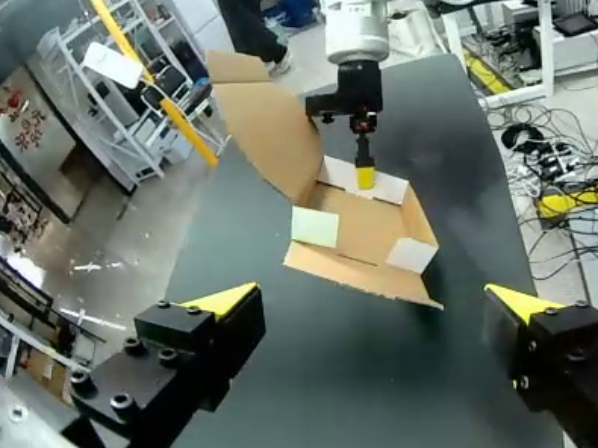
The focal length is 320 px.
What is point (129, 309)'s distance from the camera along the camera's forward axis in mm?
2172

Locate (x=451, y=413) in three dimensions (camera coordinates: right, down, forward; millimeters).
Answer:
(152, 222, 284)

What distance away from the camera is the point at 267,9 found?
13.016 feet

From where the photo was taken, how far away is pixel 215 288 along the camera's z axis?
0.594 m

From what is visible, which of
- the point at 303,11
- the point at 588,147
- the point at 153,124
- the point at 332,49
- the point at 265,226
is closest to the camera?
the point at 332,49

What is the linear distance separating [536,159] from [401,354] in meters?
1.238

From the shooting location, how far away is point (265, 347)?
18.33 inches

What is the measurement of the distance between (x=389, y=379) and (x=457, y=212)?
0.252 meters

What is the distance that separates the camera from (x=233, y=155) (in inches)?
33.76

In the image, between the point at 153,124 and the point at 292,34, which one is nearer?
the point at 153,124

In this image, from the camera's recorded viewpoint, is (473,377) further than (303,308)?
No

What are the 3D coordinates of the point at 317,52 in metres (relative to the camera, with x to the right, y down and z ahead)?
(0.133, -1.879, 3.170)

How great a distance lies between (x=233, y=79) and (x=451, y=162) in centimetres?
36.4

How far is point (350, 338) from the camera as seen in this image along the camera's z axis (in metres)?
0.405

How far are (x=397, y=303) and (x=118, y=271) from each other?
9.268 feet

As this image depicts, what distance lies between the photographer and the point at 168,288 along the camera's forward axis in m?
0.670

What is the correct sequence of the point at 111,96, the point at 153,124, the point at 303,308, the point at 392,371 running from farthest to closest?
the point at 153,124, the point at 111,96, the point at 303,308, the point at 392,371

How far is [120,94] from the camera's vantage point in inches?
104.42

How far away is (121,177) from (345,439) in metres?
3.725

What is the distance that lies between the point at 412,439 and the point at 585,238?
3.254ft

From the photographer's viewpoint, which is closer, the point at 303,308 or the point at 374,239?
the point at 374,239

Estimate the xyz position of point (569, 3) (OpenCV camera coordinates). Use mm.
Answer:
(1501, -1249, 996)

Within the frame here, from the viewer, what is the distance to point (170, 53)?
3313 millimetres
